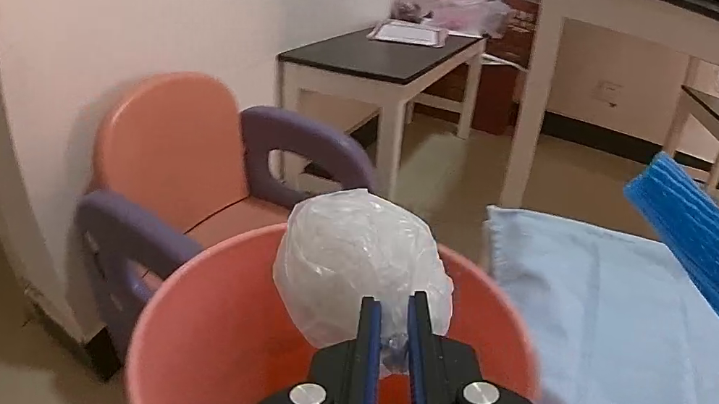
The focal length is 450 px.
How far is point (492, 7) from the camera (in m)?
1.41
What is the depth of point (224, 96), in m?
0.68
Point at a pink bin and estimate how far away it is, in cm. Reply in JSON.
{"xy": [216, 342], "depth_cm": 28.6}
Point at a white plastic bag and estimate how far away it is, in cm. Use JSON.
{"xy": [348, 243], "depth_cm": 12.8}
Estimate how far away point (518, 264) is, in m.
0.34
